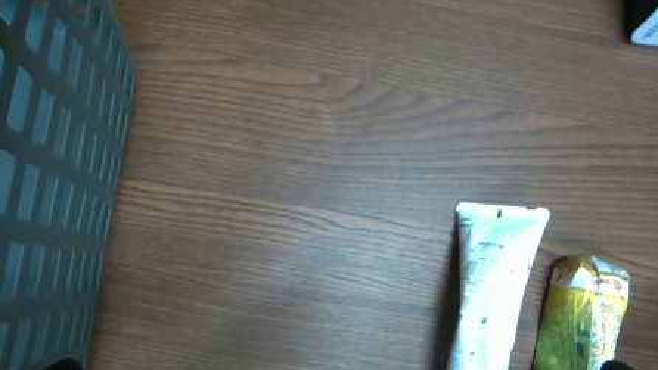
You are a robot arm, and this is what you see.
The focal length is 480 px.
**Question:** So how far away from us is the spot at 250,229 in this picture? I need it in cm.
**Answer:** 41.0 centimeters

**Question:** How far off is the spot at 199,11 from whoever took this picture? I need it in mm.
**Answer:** 441 millimeters

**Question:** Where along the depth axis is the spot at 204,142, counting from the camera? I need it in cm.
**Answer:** 42.0 centimeters

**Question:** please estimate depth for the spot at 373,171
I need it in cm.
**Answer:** 43.1 centimeters

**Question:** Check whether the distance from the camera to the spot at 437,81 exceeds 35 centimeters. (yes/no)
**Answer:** yes

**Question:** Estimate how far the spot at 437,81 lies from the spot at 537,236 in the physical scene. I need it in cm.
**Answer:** 16.7 centimeters

